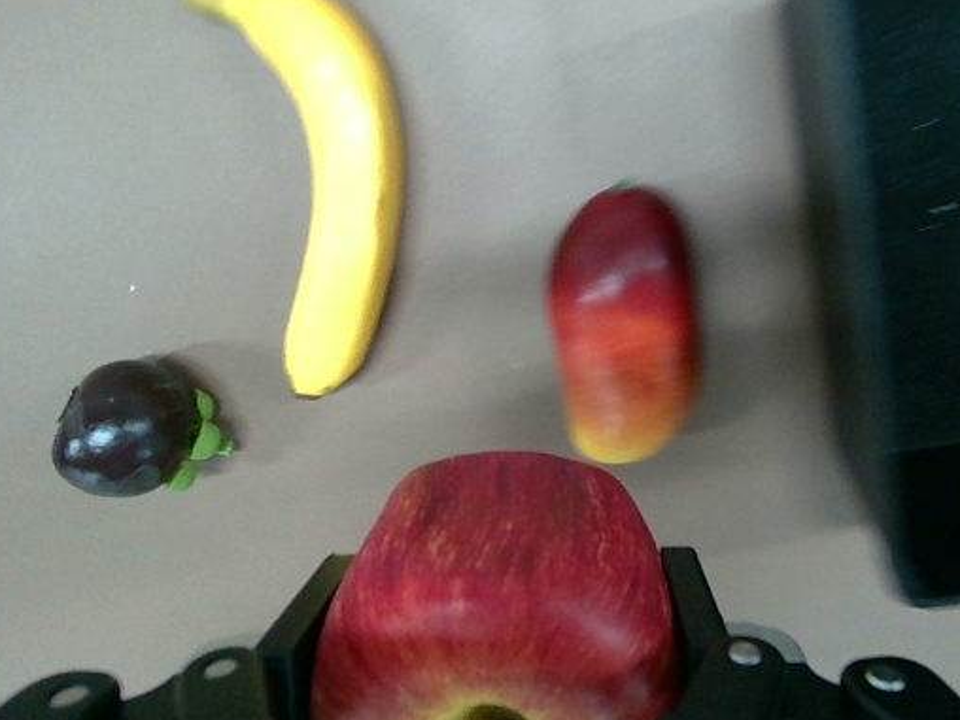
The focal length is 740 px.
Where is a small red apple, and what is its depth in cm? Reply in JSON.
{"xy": [499, 618], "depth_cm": 11.4}
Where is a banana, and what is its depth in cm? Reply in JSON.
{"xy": [301, 31], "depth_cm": 29.5}
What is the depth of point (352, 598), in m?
0.121
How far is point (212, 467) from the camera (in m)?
0.380
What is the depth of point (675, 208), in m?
0.303
